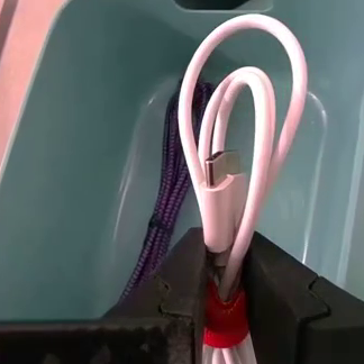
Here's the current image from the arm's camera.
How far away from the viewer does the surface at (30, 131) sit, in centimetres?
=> 17.1 cm.
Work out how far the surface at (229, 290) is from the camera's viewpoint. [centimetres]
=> 9.2 cm.
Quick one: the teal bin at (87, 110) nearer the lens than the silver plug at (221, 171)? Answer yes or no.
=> No.
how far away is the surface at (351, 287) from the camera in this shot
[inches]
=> 6.7 in.
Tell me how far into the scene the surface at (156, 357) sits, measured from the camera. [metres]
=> 0.036 m.
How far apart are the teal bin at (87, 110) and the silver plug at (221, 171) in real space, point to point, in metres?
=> 0.123 m.
